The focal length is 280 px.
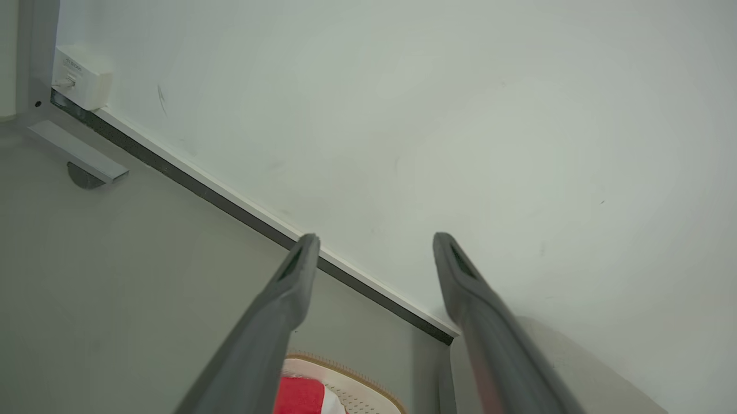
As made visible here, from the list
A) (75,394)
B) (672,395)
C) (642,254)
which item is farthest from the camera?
(672,395)

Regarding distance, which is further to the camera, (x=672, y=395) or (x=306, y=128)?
(x=672, y=395)

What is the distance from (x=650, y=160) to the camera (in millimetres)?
546

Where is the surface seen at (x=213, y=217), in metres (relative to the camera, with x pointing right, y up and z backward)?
(-0.373, 0.006, -0.666)

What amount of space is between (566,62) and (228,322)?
30.53 inches

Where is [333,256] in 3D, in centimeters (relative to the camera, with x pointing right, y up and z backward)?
(-9.6, -9.8, -74.7)

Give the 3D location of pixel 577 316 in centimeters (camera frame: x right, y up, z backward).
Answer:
(60.4, -28.1, -79.5)

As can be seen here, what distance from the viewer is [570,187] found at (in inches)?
23.26

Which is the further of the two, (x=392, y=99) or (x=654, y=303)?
(x=654, y=303)

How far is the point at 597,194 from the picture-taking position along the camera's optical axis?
0.594 meters

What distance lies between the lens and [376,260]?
2.468ft

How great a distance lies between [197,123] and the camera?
0.585 m

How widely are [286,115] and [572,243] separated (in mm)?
718

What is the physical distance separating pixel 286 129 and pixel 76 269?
0.430m

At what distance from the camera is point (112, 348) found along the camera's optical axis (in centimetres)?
39.7

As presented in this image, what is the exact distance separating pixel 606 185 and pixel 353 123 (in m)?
0.551

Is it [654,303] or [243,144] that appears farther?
[654,303]

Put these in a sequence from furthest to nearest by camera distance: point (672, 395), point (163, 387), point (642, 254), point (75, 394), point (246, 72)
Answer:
point (672, 395) > point (642, 254) > point (246, 72) > point (163, 387) > point (75, 394)

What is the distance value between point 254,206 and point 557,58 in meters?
0.686

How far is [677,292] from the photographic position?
71.9cm

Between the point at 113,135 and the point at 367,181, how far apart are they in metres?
0.574

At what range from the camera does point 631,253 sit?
2.186 feet

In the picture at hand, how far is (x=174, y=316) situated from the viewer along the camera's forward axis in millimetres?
478
